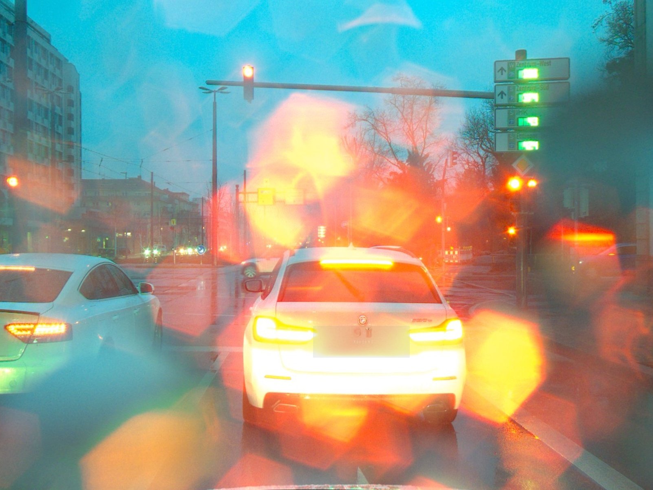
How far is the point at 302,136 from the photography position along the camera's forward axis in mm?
68792

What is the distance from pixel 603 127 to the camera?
52.4 ft

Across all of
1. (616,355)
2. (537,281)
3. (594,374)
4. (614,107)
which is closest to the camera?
(537,281)

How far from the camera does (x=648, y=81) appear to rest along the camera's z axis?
60.0 feet

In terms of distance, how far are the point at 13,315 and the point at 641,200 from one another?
58.1ft

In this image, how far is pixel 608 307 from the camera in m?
15.8

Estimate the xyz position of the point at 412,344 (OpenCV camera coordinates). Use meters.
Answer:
(0.63, 0.70, 4.89)

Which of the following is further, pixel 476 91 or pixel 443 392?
pixel 476 91

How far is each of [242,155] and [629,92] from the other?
182 ft

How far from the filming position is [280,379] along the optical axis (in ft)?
14.9

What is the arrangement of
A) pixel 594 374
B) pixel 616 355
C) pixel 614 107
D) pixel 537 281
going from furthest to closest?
pixel 614 107 > pixel 616 355 > pixel 594 374 > pixel 537 281

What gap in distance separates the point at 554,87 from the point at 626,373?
966cm

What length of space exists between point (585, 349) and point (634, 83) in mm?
8559

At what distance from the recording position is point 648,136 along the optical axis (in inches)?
718

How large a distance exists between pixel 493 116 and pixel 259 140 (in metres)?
53.7

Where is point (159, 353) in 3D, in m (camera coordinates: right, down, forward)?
(-2.15, 1.32, 8.45)

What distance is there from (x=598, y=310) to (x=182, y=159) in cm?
3302

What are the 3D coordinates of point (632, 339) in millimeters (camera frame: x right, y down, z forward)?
(4678, 1379, 10197)

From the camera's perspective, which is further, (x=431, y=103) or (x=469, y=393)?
(x=431, y=103)

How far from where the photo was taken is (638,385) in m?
7.77

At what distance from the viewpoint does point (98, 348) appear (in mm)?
5566

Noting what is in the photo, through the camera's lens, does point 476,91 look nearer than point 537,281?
No

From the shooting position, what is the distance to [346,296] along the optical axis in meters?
4.89
